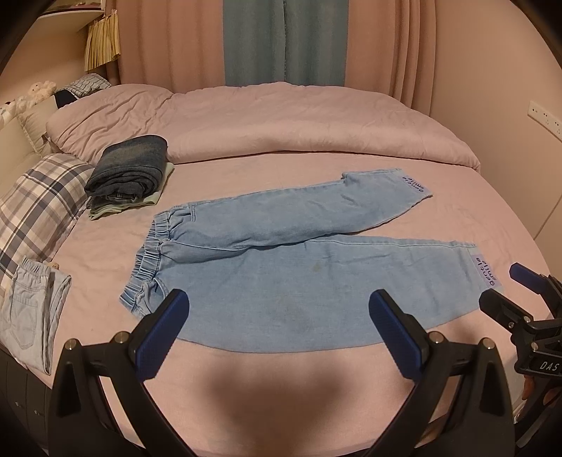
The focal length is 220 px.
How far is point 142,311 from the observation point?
261 mm

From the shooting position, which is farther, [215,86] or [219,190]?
[215,86]

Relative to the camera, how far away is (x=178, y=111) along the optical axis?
81.4cm

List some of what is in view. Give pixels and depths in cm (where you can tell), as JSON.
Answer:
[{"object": "plaid pillow", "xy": [32, 207]}, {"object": "rolled pink duvet", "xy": [281, 123], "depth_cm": 59.5}]

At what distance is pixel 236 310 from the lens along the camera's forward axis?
28.2 centimetres

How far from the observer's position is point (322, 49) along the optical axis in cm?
94.3

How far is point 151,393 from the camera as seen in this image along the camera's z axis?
0.599 feet

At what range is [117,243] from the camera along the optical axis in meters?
0.372

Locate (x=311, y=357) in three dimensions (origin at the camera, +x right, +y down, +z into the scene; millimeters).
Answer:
(37, 156, 237)

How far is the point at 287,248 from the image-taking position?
14.33 inches

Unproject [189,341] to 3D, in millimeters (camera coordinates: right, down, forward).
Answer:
(-124, 146, 246)

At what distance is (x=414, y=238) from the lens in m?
0.382

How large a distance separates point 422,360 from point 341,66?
1502mm

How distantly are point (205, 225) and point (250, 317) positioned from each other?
18.7 cm

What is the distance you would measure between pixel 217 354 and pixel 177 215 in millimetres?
270

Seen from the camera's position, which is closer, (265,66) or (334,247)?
(334,247)

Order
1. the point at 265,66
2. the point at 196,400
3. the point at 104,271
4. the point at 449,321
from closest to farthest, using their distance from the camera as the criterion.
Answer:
the point at 196,400
the point at 449,321
the point at 104,271
the point at 265,66

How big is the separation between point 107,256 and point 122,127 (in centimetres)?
61.8
